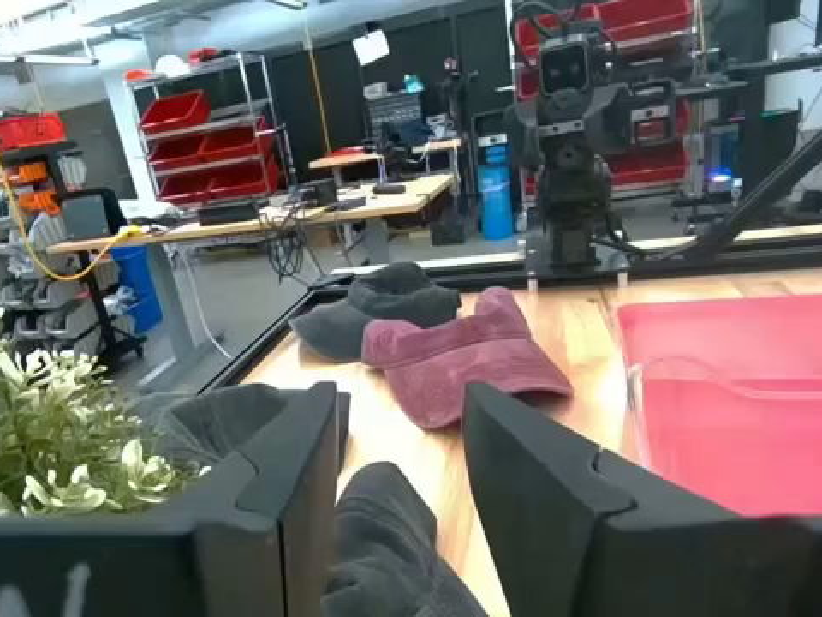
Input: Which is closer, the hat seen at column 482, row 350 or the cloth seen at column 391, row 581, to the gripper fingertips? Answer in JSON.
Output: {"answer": "cloth"}
